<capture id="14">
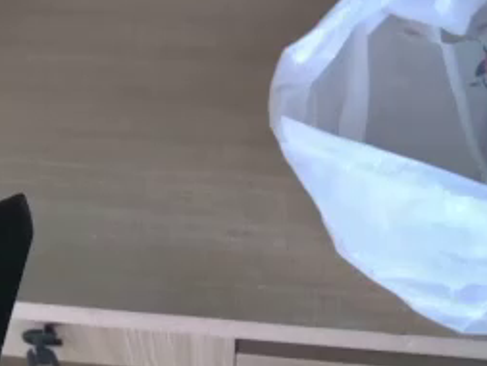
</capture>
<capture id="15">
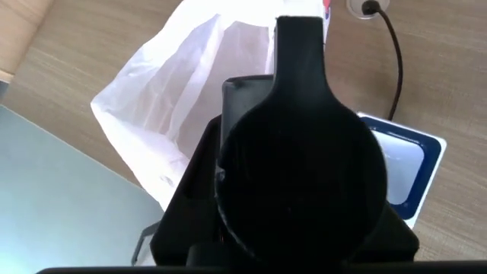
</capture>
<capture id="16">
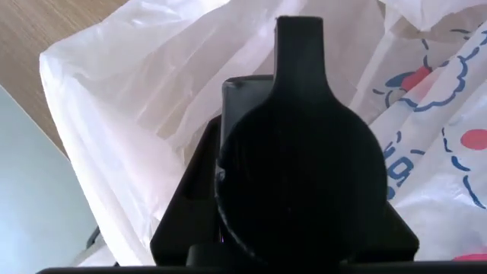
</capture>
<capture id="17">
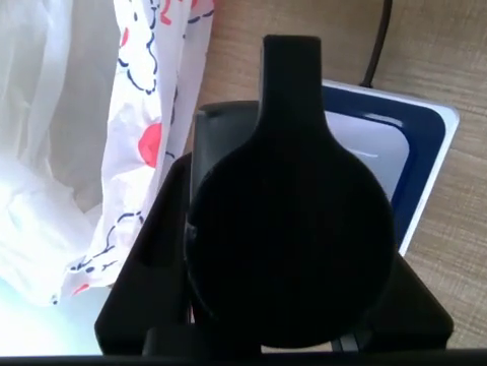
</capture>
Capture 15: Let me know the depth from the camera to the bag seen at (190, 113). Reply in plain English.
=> Roughly 14.7in.
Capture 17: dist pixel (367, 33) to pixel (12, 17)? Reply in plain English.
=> About 11.0in.
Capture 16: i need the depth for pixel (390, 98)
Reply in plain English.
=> It's 7.3in away.
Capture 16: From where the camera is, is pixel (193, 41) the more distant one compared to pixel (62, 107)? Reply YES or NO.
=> YES.
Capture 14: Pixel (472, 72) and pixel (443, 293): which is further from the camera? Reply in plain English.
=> It would be pixel (472, 72).
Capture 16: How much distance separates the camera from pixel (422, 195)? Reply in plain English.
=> That's 4.4in.
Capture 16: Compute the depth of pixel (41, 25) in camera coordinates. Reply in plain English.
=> I'd estimate 11.6in.
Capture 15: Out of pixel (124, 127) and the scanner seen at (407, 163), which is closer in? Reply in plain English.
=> Closer: the scanner seen at (407, 163)
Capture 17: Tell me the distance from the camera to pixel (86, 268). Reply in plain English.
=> 7.6in from the camera.
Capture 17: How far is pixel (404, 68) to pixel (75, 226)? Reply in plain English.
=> My estimate is 10.7in.
